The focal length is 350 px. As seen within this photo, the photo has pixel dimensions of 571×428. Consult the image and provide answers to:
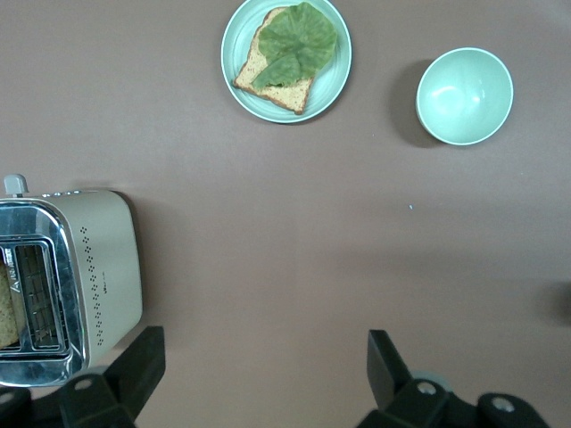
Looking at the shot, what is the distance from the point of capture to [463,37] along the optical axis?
1.731 feet

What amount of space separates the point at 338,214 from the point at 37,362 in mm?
475

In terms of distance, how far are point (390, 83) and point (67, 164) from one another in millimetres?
555

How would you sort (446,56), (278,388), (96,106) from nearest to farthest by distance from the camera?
1. (446,56)
2. (96,106)
3. (278,388)

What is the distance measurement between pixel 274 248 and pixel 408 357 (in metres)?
0.30

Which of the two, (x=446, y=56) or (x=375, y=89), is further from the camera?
(x=375, y=89)

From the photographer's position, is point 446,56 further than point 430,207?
No

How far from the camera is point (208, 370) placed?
2.067 feet

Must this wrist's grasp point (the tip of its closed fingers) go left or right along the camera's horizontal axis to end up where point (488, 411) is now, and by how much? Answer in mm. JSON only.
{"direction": "right", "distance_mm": 66}

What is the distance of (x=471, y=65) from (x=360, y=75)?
0.16 metres

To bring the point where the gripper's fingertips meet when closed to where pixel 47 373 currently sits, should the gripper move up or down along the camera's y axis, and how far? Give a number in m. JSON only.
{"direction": "down", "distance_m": 0.146}

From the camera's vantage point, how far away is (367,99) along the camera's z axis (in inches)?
21.57

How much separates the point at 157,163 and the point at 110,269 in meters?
0.19

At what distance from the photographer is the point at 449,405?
10.1 cm

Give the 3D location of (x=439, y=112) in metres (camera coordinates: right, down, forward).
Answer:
(0.235, -0.163, 0.535)

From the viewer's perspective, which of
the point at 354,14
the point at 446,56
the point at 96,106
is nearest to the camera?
the point at 446,56

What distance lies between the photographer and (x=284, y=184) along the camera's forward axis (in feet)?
1.88

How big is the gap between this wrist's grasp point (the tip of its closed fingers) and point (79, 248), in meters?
0.38

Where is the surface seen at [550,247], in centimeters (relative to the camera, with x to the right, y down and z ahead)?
(43.2, 4.9, 56.5)

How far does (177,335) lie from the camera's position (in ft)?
2.04

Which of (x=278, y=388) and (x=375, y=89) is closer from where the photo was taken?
(x=375, y=89)

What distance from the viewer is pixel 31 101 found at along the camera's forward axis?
0.58 meters

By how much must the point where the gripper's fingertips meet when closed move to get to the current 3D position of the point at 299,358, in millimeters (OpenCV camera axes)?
(30, 190, 452)

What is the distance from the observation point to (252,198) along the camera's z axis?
22.85 inches

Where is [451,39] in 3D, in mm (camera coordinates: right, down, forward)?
(253, -275, 529)

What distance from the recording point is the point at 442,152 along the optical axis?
0.55 m

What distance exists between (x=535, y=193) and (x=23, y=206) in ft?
2.42
